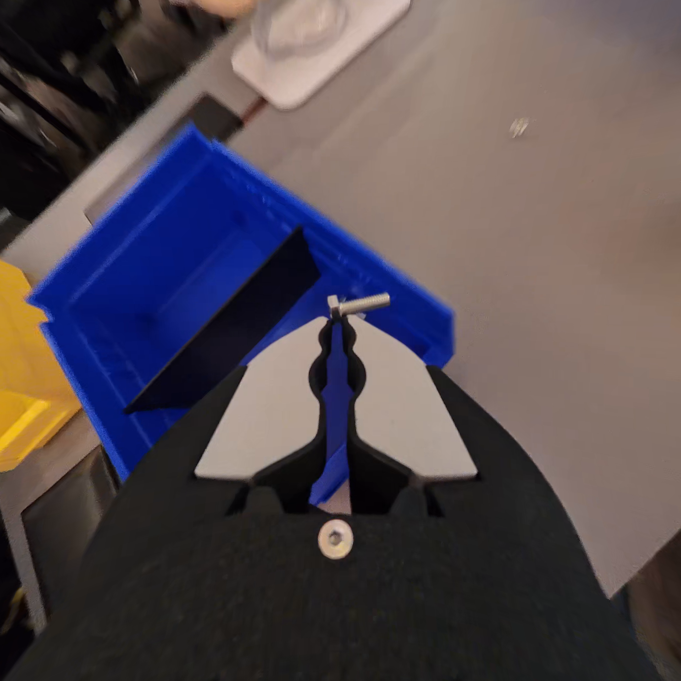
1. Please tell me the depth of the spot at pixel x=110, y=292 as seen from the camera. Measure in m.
about 0.290 m
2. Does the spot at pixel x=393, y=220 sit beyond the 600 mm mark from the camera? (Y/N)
N
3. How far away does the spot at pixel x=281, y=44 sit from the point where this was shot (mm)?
about 394 mm
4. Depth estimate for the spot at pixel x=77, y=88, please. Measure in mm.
about 1476 mm
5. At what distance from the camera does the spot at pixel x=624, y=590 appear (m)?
about 0.289 m
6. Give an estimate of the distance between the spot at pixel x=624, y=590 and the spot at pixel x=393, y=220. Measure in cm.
about 44.4 cm
